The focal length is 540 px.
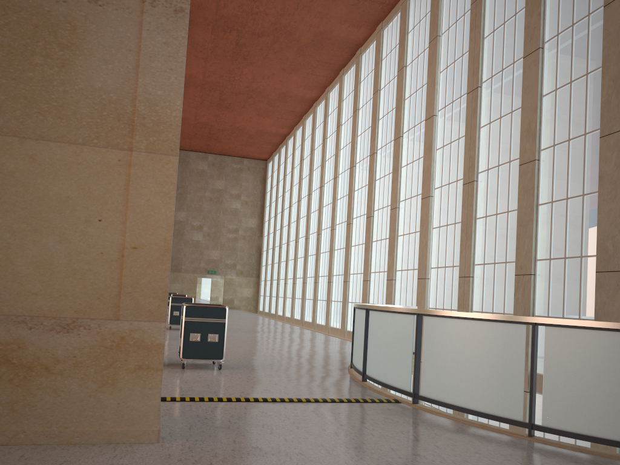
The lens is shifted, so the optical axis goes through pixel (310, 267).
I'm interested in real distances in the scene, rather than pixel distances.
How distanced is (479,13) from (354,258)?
49.5 feet

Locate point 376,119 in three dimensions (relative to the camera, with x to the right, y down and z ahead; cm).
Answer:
(364, -813, 2943)

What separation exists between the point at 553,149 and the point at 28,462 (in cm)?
1541

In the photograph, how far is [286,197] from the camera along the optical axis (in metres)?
51.3

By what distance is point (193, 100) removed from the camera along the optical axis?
4372 cm

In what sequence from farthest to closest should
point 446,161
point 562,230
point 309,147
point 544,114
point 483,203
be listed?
1. point 309,147
2. point 446,161
3. point 483,203
4. point 544,114
5. point 562,230

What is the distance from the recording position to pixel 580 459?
6.85 meters

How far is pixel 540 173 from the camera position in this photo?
53.3 ft

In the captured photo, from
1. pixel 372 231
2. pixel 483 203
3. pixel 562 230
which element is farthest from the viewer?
pixel 372 231

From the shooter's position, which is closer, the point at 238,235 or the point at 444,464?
the point at 444,464

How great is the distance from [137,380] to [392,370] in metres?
5.66

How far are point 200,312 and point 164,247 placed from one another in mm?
6301

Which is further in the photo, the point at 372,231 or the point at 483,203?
the point at 372,231

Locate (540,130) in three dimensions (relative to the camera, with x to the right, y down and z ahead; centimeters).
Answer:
(705, -418, 1634)

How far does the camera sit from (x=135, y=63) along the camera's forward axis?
21.7ft

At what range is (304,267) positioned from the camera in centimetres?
4200

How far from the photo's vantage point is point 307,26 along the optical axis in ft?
101

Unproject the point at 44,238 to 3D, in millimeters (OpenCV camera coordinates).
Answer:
(-3110, -337, 6276)

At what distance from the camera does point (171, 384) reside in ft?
34.6

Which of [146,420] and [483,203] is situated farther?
[483,203]

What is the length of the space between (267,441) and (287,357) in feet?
31.1

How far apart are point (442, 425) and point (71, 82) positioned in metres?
7.03

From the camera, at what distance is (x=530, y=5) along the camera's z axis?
56.0 feet
